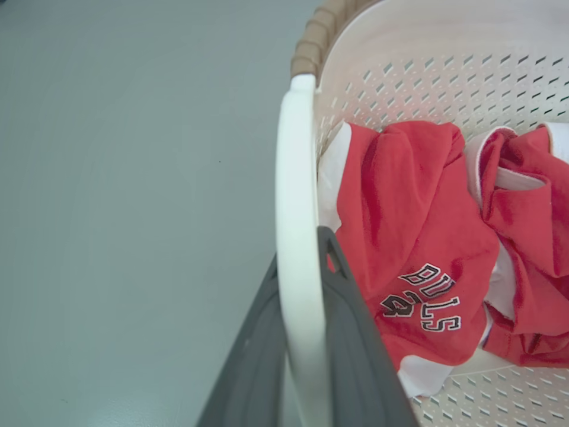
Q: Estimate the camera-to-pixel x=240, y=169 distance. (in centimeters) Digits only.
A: 24.9
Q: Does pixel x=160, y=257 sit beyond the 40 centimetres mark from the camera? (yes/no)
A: no
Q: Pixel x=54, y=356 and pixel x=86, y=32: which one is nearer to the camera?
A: pixel x=54, y=356
